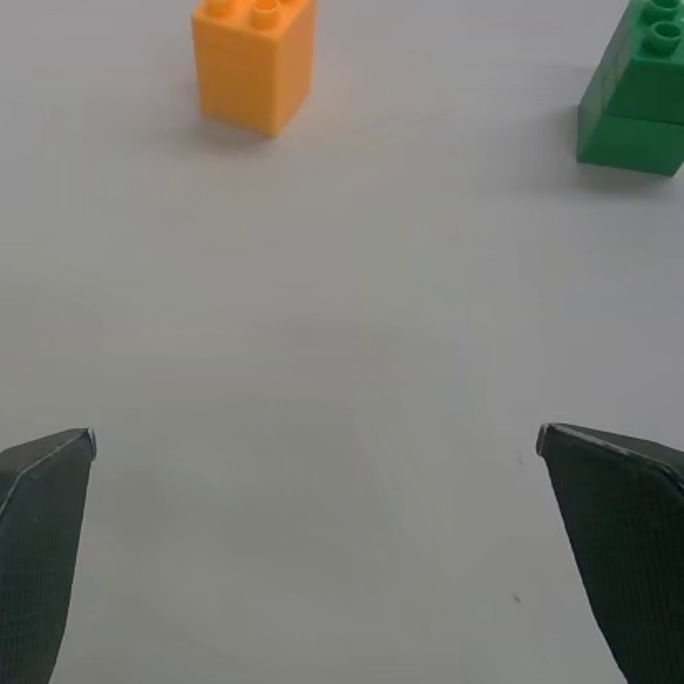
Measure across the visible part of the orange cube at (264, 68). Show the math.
True size ≈ 3.6 cm
Endpoints: (196, 68), (311, 68)
Apparent size = 311 - 196 = 115 px
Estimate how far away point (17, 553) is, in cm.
7.0
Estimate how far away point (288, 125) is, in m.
0.207
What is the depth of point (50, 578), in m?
0.080
